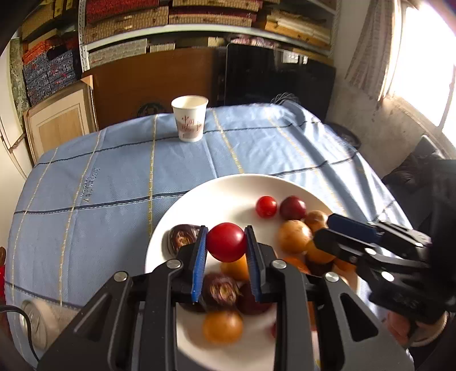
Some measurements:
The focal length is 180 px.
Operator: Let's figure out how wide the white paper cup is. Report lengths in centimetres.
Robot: 6.1 centimeters.
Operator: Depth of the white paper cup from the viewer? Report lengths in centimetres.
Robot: 31.3 centimeters.
